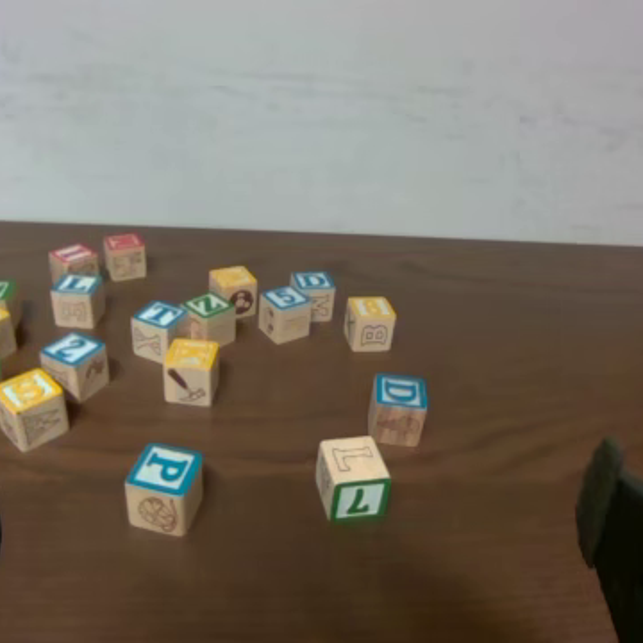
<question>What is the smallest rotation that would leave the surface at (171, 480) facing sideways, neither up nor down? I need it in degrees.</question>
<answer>Around 88 degrees</answer>
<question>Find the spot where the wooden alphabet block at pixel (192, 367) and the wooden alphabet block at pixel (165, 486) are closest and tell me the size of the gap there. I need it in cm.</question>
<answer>Around 7.2 centimeters</answer>
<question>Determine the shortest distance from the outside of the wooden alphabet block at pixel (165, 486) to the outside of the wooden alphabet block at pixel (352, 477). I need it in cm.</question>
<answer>Around 5.8 centimeters</answer>
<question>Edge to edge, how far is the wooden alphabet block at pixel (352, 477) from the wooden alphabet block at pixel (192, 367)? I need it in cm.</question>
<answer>Around 9.1 centimeters</answer>
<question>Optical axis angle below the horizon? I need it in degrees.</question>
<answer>Around 31 degrees</answer>
